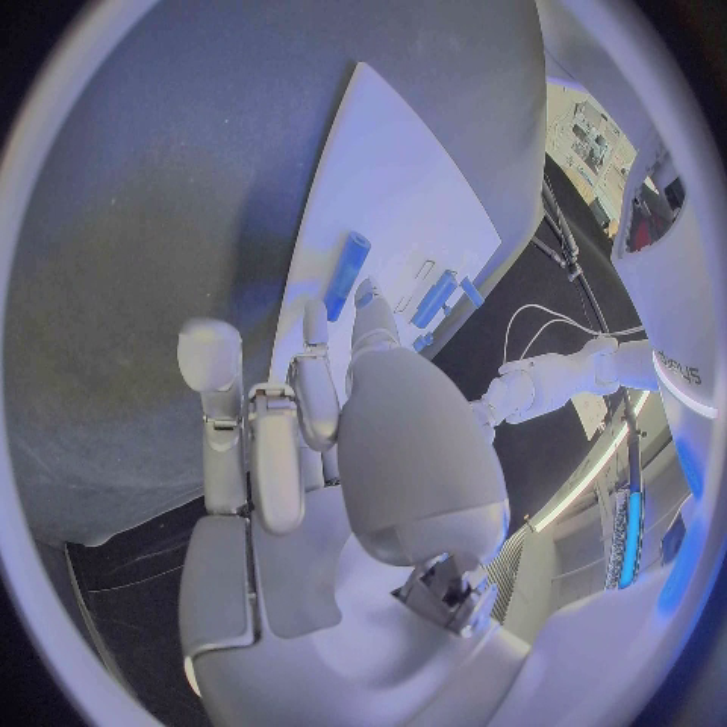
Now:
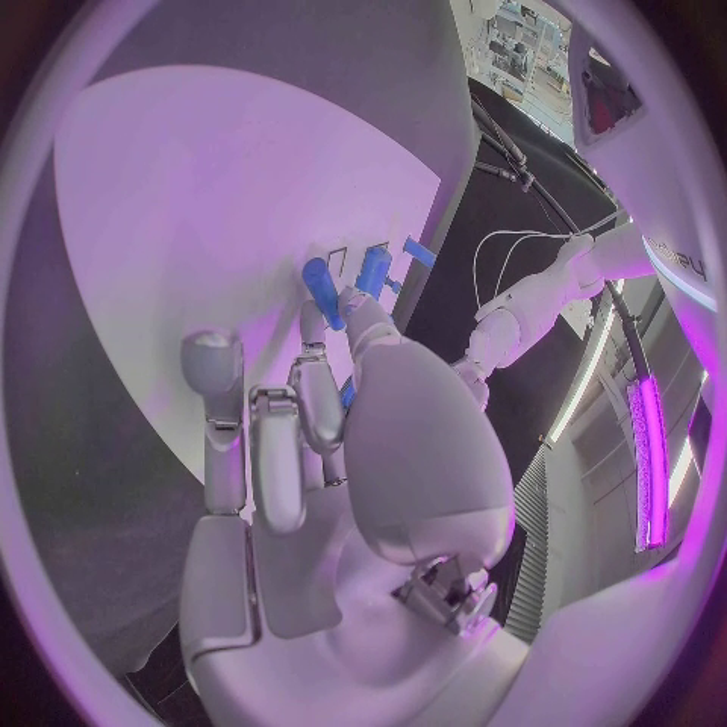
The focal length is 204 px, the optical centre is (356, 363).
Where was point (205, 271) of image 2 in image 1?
[374, 228]
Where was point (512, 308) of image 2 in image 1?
[532, 374]
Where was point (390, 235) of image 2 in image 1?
[459, 267]
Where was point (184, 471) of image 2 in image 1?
[270, 358]
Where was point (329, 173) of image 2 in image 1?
[444, 211]
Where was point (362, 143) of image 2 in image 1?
[465, 200]
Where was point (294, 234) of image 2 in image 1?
[415, 237]
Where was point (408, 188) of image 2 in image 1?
[478, 239]
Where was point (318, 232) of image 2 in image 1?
[424, 243]
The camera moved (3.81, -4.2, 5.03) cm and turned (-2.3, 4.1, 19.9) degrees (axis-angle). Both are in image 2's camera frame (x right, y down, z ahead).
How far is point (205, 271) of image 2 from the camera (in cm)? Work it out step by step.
In image 1: (374, 228)
Lens distortion: too large to triangulate
Depth by eye ≈ 6.5 cm
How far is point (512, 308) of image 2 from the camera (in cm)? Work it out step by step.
In image 1: (532, 374)
Lens distortion: too large to triangulate
Depth by eye ≈ 33.4 cm
